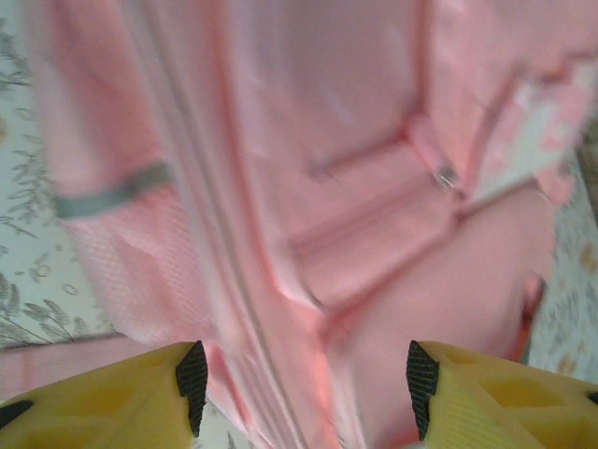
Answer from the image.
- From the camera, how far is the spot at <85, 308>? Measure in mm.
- 203mm or so.
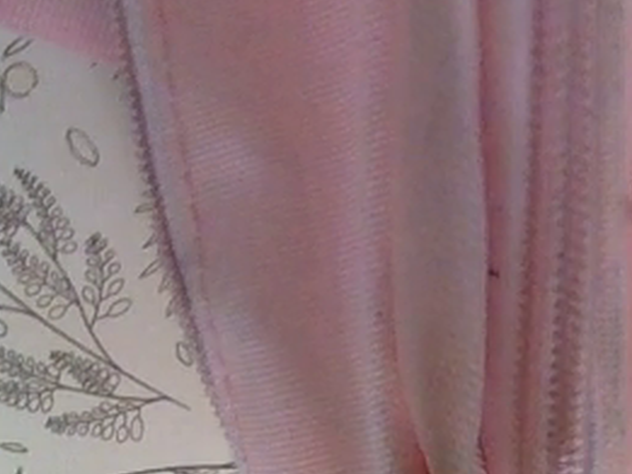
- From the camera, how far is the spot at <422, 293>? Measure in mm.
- 114mm or so.
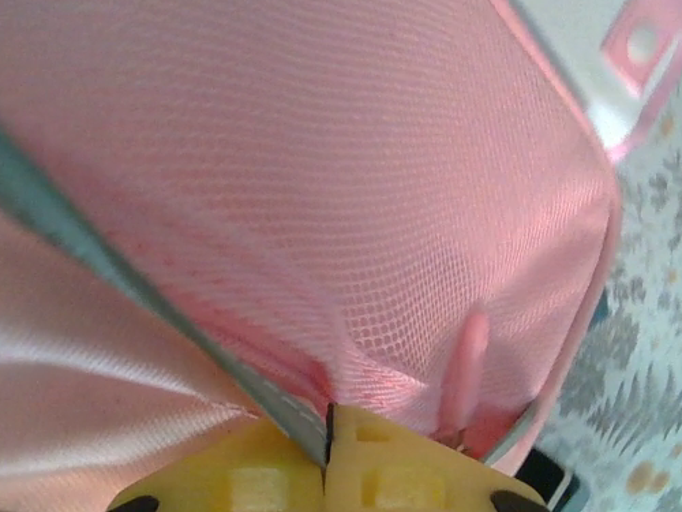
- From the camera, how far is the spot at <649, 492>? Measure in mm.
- 588mm or so.
